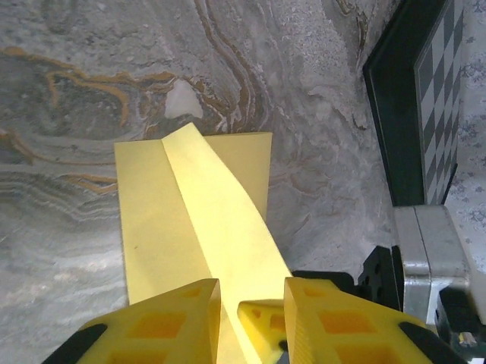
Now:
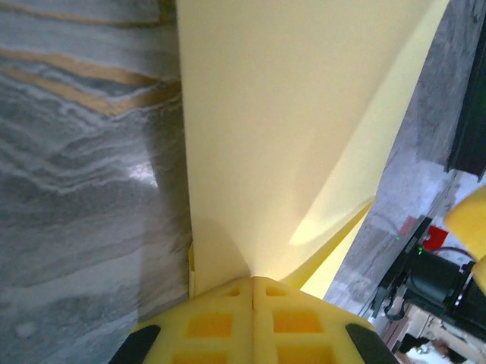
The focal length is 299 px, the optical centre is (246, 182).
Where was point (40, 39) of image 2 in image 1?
[81, 170]
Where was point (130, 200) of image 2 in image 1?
[106, 227]
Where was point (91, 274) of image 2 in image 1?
[86, 258]
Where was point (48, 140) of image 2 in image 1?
[78, 201]
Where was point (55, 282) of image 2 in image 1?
[71, 258]
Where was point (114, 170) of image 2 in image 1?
[100, 214]
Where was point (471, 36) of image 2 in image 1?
[365, 138]
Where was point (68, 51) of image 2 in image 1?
[88, 173]
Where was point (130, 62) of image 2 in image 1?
[109, 175]
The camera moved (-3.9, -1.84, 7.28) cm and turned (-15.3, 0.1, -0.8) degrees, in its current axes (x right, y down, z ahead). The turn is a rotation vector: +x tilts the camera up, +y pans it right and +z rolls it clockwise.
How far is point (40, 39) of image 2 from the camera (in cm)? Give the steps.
In image 1: (81, 170)
Lens distortion: small
Corrected for the turn = (81, 170) rotated by (15.3, -0.1, 0.8) degrees = (73, 85)
Disparity in y = 85 - 39 = 46 px
Pixels from centre = 85 - 182 = -97 px
Depth = (focal length × move down - pixels from centre × move ahead) / disparity = (299 × (-1.84) - (-97) × 7.28) / 46 = (-550.16 - (-706.16)) / 46 = 156 / 46 = 3.4 cm
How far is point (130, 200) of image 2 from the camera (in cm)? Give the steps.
In image 1: (106, 227)
Lens distortion: small
Corrected for the turn = (106, 227) rotated by (15.3, -0.1, 0.8) degrees = (106, 145)
Disparity in y = 145 - 200 = -55 px
Pixels from centre = 145 - 182 = -37 px
Depth = (focal length × move down - pixels from centre × move ahead) / disparity = (299 × (-1.84) - (-37) × 7.28) / (-55) = (-550.16 - (-269.36)) / (-55) = -280.8 / (-55) = 5.1 cm
